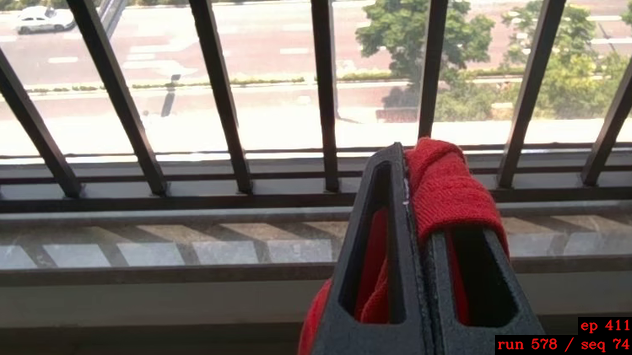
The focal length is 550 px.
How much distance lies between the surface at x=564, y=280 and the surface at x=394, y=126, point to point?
0.382 m
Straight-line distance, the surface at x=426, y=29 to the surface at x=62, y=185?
0.571 m
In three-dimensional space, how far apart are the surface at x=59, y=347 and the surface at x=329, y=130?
0.712 m
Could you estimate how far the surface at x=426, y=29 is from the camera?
0.632 m
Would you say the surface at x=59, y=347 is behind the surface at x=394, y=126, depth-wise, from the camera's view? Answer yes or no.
yes
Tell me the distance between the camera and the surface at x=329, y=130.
0.739 m
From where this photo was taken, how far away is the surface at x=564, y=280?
0.861 m
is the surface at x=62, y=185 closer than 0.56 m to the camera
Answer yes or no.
no
